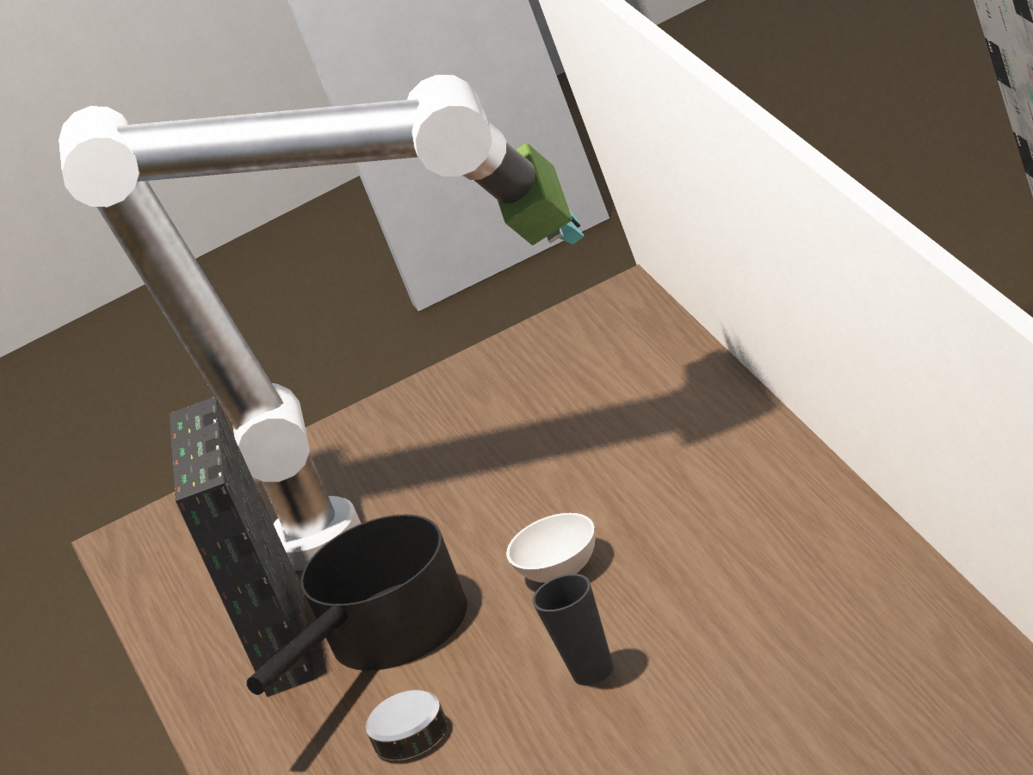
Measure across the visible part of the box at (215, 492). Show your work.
Physical size ~ 30.1 cm
Endpoints: (178, 410), (285, 646)
Size in the image = sqrt((285 - 178)**2 + (646 - 410)**2) = 259 px
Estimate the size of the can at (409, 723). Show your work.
Physical size ~ 8.3 cm
Endpoints: (371, 741), (442, 709)
Size in the image = sqrt((442 - 371)**2 + (741 - 709)**2) = 78 px
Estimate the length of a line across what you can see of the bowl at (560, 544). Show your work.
Physical size ~ 10.3 cm
Endpoints: (509, 561), (595, 534)
Size in the image = sqrt((595 - 509)**2 + (561 - 534)**2) = 90 px
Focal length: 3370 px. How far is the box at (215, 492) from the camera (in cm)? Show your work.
Depth = focal length * physical size / size in the image = 3370 * 30.1 / 259 = 391.6 cm
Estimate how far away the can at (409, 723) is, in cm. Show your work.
Depth = focal length * physical size / size in the image = 3370 * 8.3 / 78 = 358.6 cm
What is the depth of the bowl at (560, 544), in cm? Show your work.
Depth = focal length * physical size / size in the image = 3370 * 10.3 / 90 = 385.7 cm
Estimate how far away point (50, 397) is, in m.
6.13
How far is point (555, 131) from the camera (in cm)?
587.0
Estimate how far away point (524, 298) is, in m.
5.83
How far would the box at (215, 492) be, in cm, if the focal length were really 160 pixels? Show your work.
Depth = focal length * physical size / size in the image = 160 * 30.1 / 259 = 18.6 cm
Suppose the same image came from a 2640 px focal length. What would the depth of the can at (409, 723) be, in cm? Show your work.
Depth = focal length * physical size / size in the image = 2640 * 8.3 / 78 = 280.9 cm
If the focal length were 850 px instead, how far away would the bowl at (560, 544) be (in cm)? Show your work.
Depth = focal length * physical size / size in the image = 850 * 10.3 / 90 = 97.3 cm
